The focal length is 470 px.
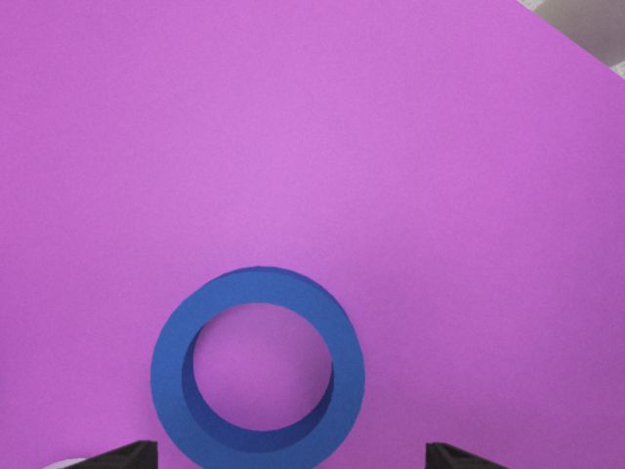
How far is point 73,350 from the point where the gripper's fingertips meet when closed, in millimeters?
173

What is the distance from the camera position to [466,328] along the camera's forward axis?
0.257 m

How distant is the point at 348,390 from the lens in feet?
0.767

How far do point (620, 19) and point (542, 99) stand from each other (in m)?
0.167

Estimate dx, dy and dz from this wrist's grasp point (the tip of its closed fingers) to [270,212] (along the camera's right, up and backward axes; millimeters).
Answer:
(-17, 79, -118)

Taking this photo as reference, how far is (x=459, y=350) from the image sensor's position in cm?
25.8

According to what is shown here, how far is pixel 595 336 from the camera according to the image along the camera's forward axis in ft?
0.847

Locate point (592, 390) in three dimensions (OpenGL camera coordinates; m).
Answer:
(0.155, -0.086, -0.260)

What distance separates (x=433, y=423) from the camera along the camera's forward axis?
0.851 feet

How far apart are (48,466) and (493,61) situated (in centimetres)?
32.3

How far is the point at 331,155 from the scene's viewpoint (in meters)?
0.252

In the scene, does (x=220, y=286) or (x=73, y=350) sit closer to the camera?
(x=220, y=286)

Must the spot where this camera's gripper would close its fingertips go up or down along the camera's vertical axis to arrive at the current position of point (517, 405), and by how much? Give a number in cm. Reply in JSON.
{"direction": "down", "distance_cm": 2.7}

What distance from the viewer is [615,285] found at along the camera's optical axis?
0.257m

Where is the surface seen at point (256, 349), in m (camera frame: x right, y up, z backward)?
(-0.031, -0.063, -0.257)

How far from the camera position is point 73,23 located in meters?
0.247

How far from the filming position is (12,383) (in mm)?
256

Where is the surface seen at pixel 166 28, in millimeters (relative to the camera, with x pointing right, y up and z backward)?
(-77, 109, -248)

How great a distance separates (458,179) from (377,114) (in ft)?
0.183

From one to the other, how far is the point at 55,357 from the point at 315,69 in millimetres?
210

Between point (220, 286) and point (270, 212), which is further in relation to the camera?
point (270, 212)

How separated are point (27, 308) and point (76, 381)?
1.88 inches

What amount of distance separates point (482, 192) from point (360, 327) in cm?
9.9

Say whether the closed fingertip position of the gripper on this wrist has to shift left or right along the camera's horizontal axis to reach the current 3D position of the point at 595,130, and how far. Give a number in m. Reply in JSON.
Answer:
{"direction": "right", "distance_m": 0.158}
